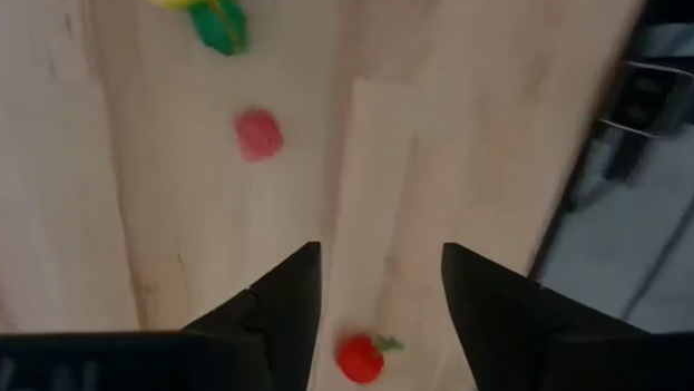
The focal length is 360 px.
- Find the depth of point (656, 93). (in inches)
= 9.2
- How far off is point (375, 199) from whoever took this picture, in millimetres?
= 262
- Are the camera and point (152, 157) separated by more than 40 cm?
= No.
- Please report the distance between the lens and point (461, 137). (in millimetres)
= 257
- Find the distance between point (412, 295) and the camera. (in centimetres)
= 31.8
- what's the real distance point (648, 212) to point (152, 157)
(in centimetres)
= 43.7
